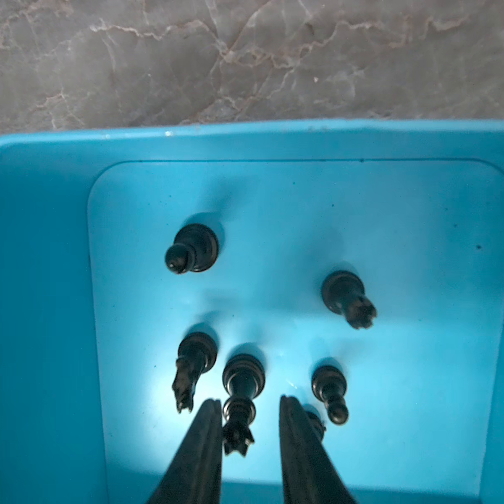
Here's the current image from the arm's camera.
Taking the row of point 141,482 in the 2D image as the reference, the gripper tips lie above it.
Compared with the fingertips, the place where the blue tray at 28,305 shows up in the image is higher.
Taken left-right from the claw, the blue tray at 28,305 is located 3 inches to the left.
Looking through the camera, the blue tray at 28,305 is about 4 inches away.
